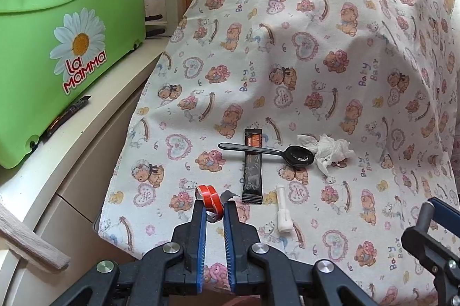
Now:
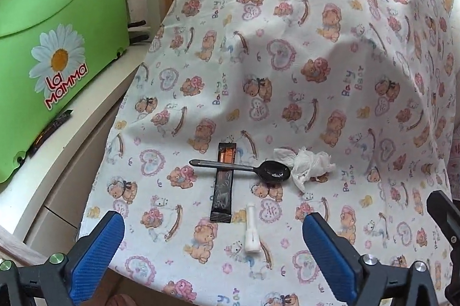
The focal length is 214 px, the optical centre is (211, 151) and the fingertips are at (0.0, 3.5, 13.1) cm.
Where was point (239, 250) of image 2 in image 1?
[272, 230]
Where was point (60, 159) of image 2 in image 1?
[76, 145]
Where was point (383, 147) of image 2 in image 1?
[394, 137]
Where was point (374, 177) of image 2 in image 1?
[388, 164]
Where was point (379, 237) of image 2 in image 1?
[397, 218]
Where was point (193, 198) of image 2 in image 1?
[223, 180]
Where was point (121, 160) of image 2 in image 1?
[146, 144]
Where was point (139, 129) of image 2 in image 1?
[165, 114]
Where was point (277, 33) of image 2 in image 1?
[301, 27]
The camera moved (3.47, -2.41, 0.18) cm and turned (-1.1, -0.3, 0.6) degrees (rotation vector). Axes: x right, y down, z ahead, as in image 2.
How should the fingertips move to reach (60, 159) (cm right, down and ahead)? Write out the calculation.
In image 1: (76, 145)
Lens distortion: too large to triangulate
Estimated depth ~ 24.8 cm
Right of the camera ~ -21.5 cm
Down from the camera ~ 1.1 cm
Offset = (right, down, depth) - fingertips = (-21.5, 1.1, 24.8) - (0.0, 3.5, 13.1) = (-21.5, -2.4, 11.7) cm
Between the fingers? no
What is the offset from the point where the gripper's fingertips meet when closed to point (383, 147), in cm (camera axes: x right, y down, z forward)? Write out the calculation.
In image 1: (394, 137)
Lens distortion: too large to triangulate
Estimated depth ~ 23.3 cm
Right of the camera ~ 24.5 cm
Down from the camera ~ -0.6 cm
Offset = (right, down, depth) - fingertips = (24.5, -0.6, 23.3) - (0.0, 3.5, 13.1) = (24.5, -4.1, 10.2) cm
Between the fingers? no
